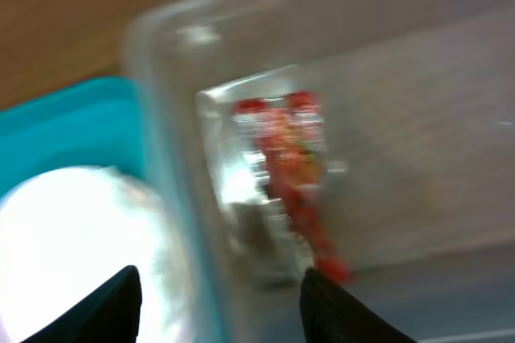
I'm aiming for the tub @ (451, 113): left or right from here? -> Right, as far as I can tell.
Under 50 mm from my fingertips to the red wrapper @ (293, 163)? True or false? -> False.
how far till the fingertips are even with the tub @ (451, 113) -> 13.6 cm from the fingertips.
